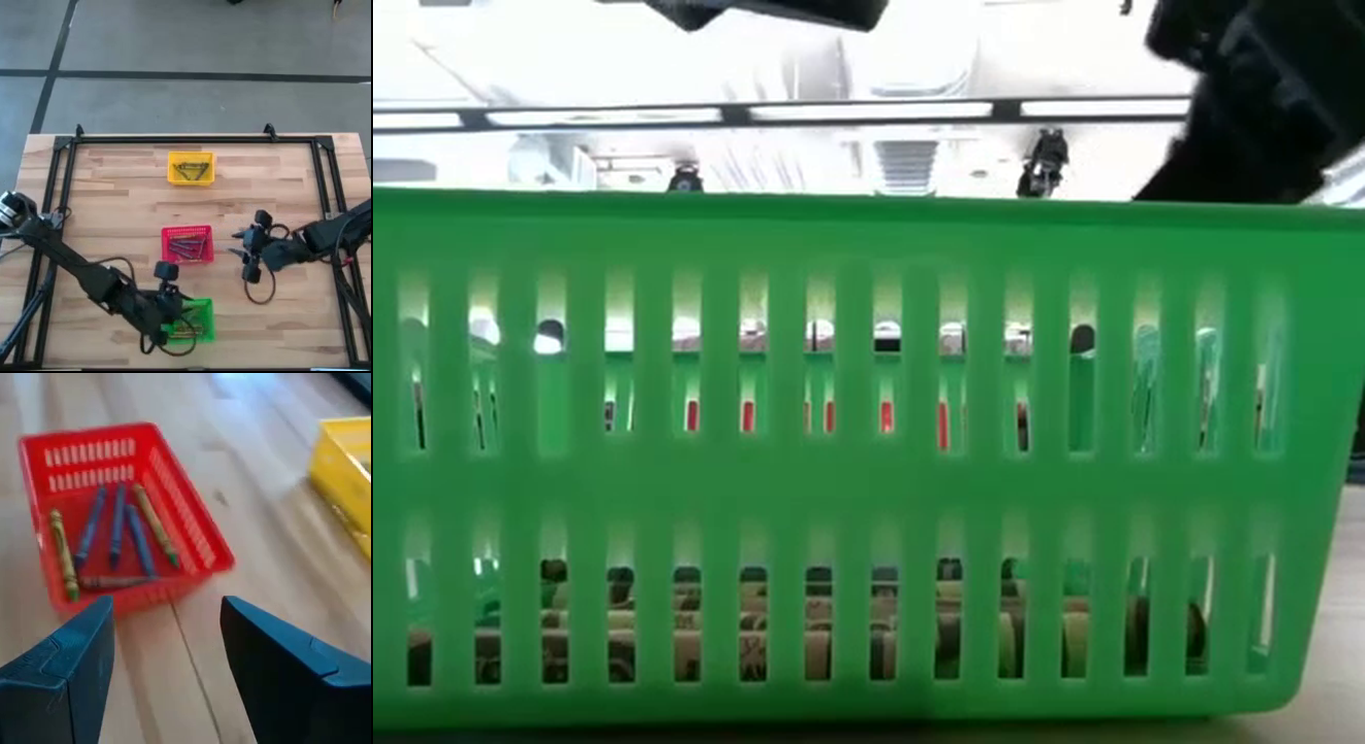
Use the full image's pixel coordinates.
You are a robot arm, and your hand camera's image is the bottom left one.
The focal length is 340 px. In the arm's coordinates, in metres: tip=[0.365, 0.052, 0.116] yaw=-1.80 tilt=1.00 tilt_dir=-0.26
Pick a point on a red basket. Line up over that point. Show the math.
Red basket: at (91, 436)
Going straight down, the gripper lands at: (150, 707)
Offset right in the picture ≈ -0.050 m
Offset up in the picture ≈ 0.190 m
Picture right, in the arm's axes = (cos(yaw), sin(yaw)) = (cos(-1.80), sin(-1.80)) = (-0.227, -0.974)
Picture up, in the arm's axes = (-sin(yaw), cos(yaw)) = (0.974, -0.227)
Move = offset right * picture right + offset up * picture up = -0.050 * (-0.227, -0.974) + 0.190 * (0.974, -0.227) = (0.196, 0.006) m
Target = tip + move = (0.365, 0.052) + (0.196, 0.006) = (0.561, 0.058) m
Length of the move = sqrt(0.196^2 + 0.006^2) = 0.196 m
Already lined up (within 0.02 m)? 0.196 >= 0.02, so no
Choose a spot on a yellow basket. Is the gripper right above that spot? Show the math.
Yellow basket: at (347, 466)
Going straight down, the gripper lands at: (150, 707)
Offset right in the picture ≈ 0.171 m
Offset up in the picture ≈ 0.188 m
Picture right, in the arm's axes = (cos(yaw), sin(yaw)) = (cos(-1.80), sin(-1.80)) = (-0.227, -0.974)
Picture up, in the arm's axes = (-sin(yaw), cos(yaw)) = (0.974, -0.227)
Move = offset right * picture right + offset up * picture up = 0.171 * (-0.227, -0.974) + 0.188 * (0.974, -0.227) = (0.144, -0.209) m
Target = tip + move = (0.365, 0.052) + (0.144, -0.209) = (0.509, -0.157) m
Length of the move = sqrt(0.144^2 + (-0.209)^2) = 0.254 m
Lined up (within 0.02 m)? 0.254 >= 0.02, so no
